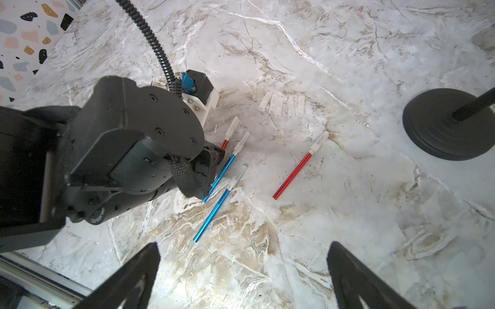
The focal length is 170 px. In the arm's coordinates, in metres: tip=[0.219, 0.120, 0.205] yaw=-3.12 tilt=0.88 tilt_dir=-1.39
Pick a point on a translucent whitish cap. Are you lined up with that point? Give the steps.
Translucent whitish cap: at (232, 127)
Spot straight below the gripper: (267, 239)
Gap right in the picture: about -0.059 m
Gap up in the picture: about 0.187 m
Picture right, in the arm's axes = (cos(yaw), sin(yaw)) = (cos(-3.12), sin(-3.12)) = (-1.000, -0.022)
Picture up, in the arm's axes = (-sin(yaw), cos(yaw)) = (0.022, -1.000)
Move = gap right * picture right + gap up * picture up = -0.059 * (-1.000, -0.022) + 0.187 * (0.022, -1.000) = (0.063, -0.186) m
Goal = tip + move = (0.219, 0.120) + (0.063, -0.186) = (0.282, -0.066) m
Length of the move = sqrt(0.063^2 + (-0.186)^2) = 0.196 m
Lined up (within 0.02 m)? 0.196 >= 0.02, so no
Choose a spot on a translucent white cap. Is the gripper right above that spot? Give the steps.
Translucent white cap: at (323, 137)
Spot straight below the gripper: (267, 239)
Gap right in the picture: about 0.103 m
Gap up in the picture: about 0.149 m
Picture right, in the arm's axes = (cos(yaw), sin(yaw)) = (cos(-3.12), sin(-3.12)) = (-1.000, -0.022)
Picture up, in the arm's axes = (-sin(yaw), cos(yaw)) = (0.022, -1.000)
Move = gap right * picture right + gap up * picture up = 0.103 * (-1.000, -0.022) + 0.149 * (0.022, -1.000) = (-0.100, -0.151) m
Goal = tip + move = (0.219, 0.120) + (-0.100, -0.151) = (0.119, -0.031) m
Length of the move = sqrt((-0.100)^2 + (-0.151)^2) = 0.181 m
Lined up (within 0.02 m)? 0.181 >= 0.02, so no
